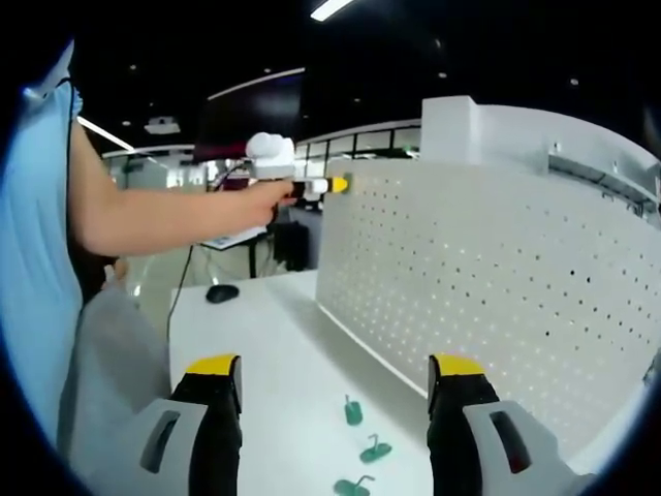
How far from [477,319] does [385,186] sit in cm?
25.4

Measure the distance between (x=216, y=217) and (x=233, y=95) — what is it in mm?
790

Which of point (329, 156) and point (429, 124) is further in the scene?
point (329, 156)

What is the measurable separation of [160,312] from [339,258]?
2.059 metres

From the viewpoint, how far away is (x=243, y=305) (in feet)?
1.750

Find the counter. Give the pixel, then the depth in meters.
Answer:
(268, 372), 0.337 meters

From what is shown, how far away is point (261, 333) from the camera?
44.0 centimetres

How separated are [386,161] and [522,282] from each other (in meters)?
0.280

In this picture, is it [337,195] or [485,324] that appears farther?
[337,195]

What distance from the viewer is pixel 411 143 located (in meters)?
3.351

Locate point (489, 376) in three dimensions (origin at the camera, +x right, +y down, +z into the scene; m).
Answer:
(0.214, 0.167, 0.214)

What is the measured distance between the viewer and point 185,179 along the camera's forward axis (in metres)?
4.376

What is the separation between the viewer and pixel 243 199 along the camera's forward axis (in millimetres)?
292

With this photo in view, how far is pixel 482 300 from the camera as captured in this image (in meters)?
0.232

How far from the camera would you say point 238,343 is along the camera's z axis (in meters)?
0.393

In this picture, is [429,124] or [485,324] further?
[429,124]

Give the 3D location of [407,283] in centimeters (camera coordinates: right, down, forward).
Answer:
(11.6, 4.4, 33.5)

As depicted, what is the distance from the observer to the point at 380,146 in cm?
391.0
